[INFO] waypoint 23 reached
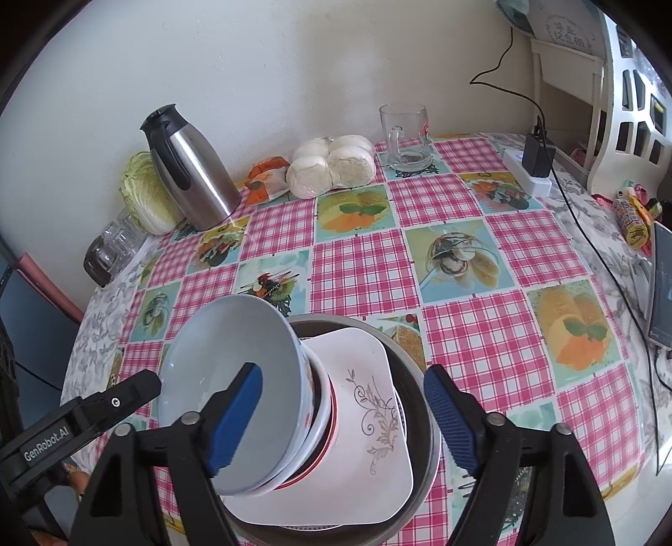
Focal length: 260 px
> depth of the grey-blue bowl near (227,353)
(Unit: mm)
Approximately 156mm
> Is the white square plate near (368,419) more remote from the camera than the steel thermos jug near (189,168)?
Nope
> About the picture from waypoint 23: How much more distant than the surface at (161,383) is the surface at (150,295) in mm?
Approximately 276mm
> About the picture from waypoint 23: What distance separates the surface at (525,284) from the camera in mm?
Approximately 244mm
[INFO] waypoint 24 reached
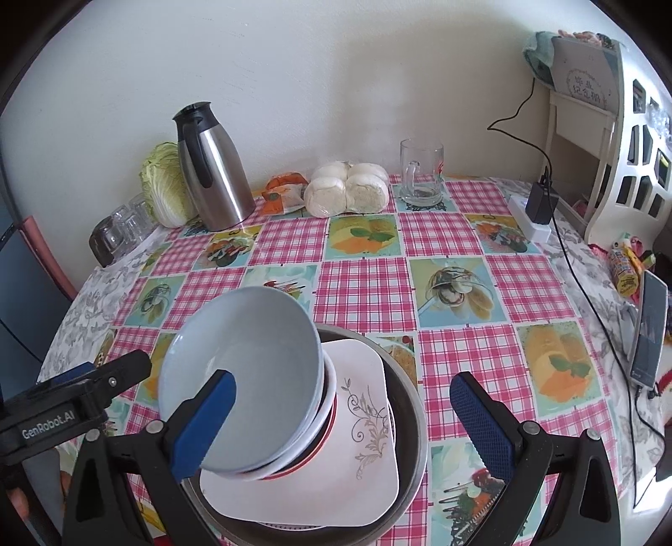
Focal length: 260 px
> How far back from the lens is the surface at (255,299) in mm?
Approximately 161mm
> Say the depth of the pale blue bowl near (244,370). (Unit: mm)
Approximately 157mm
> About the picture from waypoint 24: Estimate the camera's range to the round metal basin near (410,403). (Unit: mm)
Approximately 201mm
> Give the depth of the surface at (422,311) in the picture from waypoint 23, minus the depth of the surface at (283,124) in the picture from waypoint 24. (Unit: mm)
-244mm
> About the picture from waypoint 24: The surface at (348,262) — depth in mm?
Approximately 373mm
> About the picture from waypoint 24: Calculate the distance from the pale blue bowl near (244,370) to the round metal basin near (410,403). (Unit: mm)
Approximately 137mm
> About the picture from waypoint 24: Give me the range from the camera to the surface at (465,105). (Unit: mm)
Approximately 432mm
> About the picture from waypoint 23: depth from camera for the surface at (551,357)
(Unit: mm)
Approximately 192mm
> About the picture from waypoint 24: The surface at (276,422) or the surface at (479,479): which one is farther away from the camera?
The surface at (479,479)
